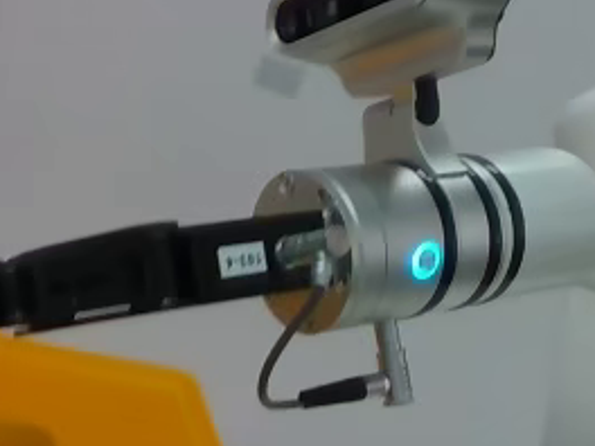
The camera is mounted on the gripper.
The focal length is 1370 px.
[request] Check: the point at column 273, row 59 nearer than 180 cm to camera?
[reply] Yep.
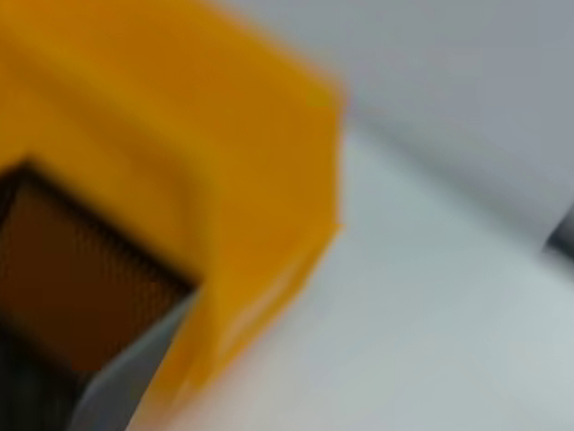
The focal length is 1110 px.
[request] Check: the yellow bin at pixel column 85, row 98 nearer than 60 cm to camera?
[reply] Yep.
